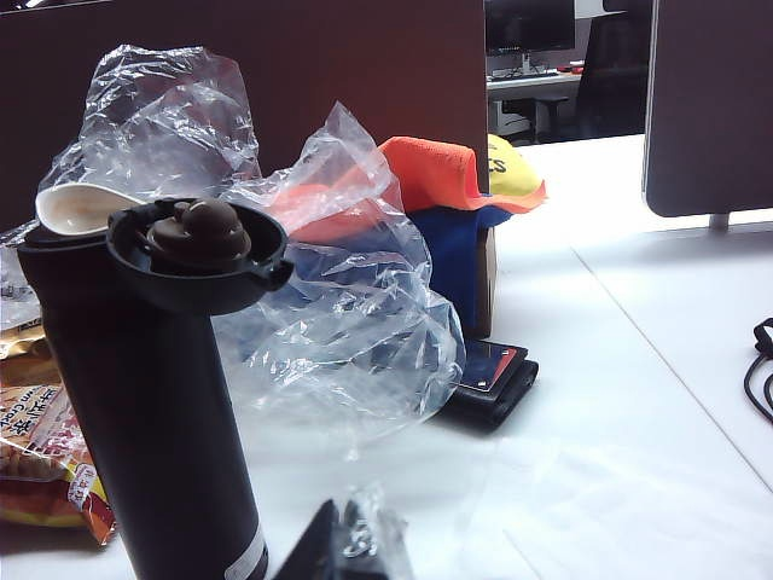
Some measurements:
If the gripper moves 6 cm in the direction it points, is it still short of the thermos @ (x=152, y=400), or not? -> Yes.
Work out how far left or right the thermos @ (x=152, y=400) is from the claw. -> 9.4 cm to the left.
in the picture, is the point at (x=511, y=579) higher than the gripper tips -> No.
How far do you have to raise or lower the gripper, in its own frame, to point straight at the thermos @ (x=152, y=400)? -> 7.8 cm down.
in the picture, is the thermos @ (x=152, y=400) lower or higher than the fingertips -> Higher.
